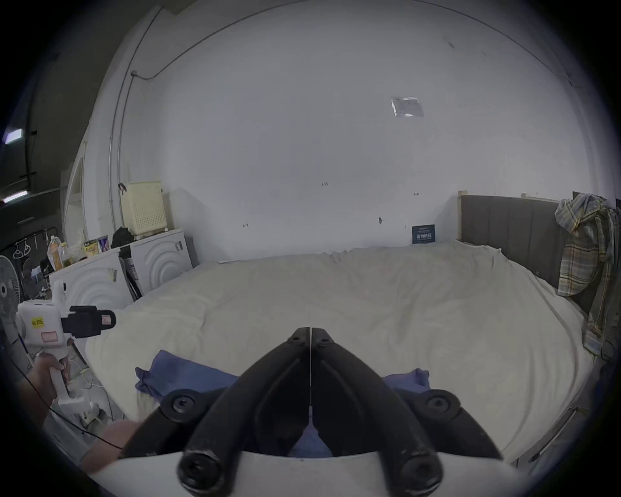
Seen from the camera, the spot at pixel column 389, row 214 lies at a depth of 1133 mm.
Seen from the camera, the spot at pixel column 194, row 207 lies at a depth of 1414 mm.
Measured from the camera, the spot at pixel column 372, row 172 is 1085 mm away.
The camera is separated from the spot at pixel column 245, row 329 by 502 mm.
Between the spot at pixel column 434, row 277 and the spot at pixel column 374, row 210, the one more in the foreground is the spot at pixel column 434, row 277.
